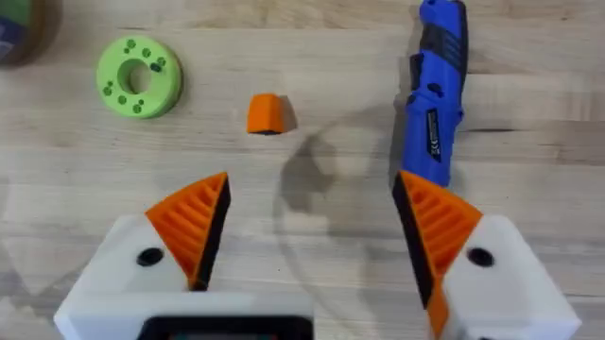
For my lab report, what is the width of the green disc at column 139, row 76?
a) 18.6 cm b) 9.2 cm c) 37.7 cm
b)
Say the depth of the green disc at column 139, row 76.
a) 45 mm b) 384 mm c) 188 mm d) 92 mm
b)
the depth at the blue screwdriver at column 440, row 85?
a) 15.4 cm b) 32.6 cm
b)
